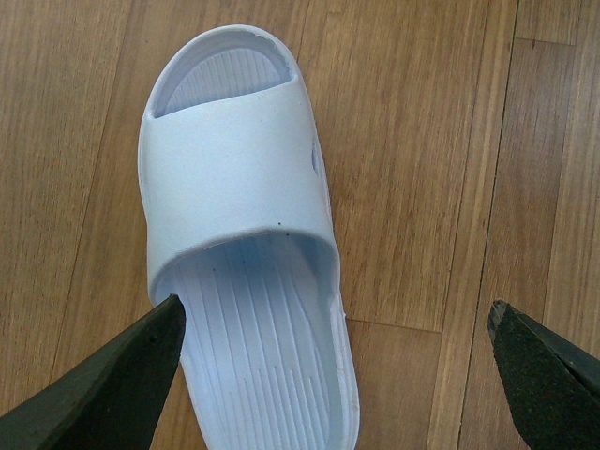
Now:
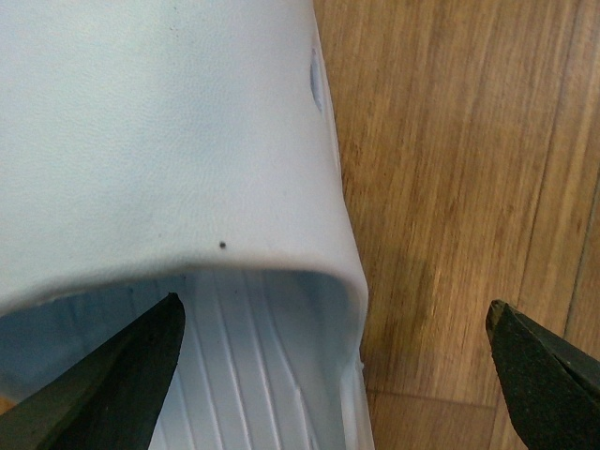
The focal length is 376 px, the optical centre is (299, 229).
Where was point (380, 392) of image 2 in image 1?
[371, 322]
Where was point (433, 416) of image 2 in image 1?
[404, 338]
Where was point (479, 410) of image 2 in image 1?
[432, 334]
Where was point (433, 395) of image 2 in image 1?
[403, 324]
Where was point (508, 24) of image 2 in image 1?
[437, 114]
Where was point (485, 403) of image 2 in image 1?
[435, 330]
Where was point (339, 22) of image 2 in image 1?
[345, 112]
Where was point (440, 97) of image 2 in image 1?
[401, 152]
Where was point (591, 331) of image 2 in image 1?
[495, 285]
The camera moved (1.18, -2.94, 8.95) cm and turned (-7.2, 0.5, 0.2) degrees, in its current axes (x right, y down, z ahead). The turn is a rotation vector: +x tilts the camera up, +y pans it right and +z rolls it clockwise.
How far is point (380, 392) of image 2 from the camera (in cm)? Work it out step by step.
Match in image 1: (371, 322)
Lens distortion: small
Corrected for the turn = (371, 322) rotated by (7.2, -0.5, -0.2) degrees = (366, 273)
Parallax in y = 273 - 392 = -119 px
Pixels from centre = 273 - 229 = 44 px
Depth = (focal length × move down - pixels from centre × move ahead) / parallax = (376 × (-2.94) - 44 × 8.95) / (-119) = (-1105.44 - 393.8) / (-119) = -1499.24 / (-119) = 12.6 cm
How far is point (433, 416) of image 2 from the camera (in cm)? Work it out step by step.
Match in image 1: (404, 338)
Lens distortion: small
Corrected for the turn = (404, 338) rotated by (7.2, -0.5, -0.2) degrees = (398, 288)
Parallax in y = 288 - 416 = -128 px
Pixels from centre = 288 - 229 = 59 px
Depth = (focal length × move down - pixels from centre × move ahead) / parallax = (376 × (-2.94) - 59 × 8.95) / (-128) = (-1105.44 - 528.05) / (-128) = -1633.49 / (-128) = 12.8 cm
